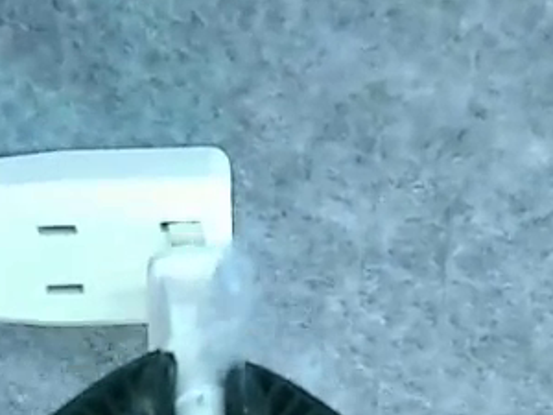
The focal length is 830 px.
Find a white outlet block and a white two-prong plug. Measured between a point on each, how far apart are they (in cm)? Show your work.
White outlet block: at (89, 233), depth ≈ 14.7 cm
White two-prong plug: at (192, 316), depth ≈ 13.2 cm
Difference in the image plane ≈ 2.4 cm
Depth difference = 14.7 - 13.2 = 1.5 cm
Distance = √(difference in the image plane² + depth difference²) = √(2.4² + 1.5²) = 2.8 cm
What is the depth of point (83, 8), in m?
0.144
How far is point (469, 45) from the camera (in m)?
0.148
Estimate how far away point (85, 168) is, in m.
0.149
